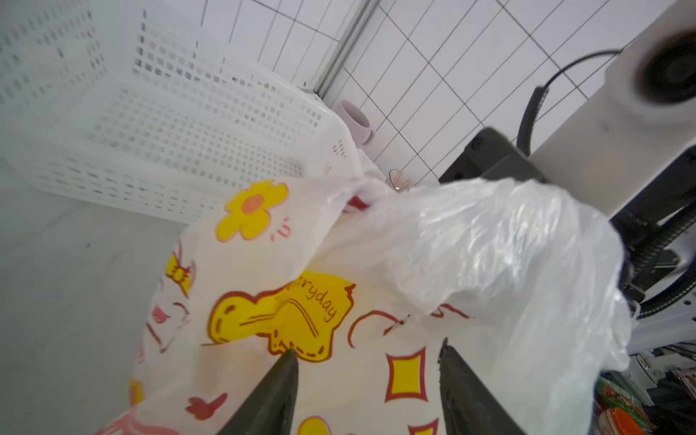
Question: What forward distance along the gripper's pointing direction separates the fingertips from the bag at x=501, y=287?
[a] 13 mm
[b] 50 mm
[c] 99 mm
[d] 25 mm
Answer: a

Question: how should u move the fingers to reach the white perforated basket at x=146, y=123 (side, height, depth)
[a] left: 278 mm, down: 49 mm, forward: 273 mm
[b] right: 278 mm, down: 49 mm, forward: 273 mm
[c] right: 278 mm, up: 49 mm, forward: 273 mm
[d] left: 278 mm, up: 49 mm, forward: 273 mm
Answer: d

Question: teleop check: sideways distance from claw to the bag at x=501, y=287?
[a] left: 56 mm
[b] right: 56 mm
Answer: b

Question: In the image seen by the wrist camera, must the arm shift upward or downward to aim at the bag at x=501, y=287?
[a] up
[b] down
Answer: a

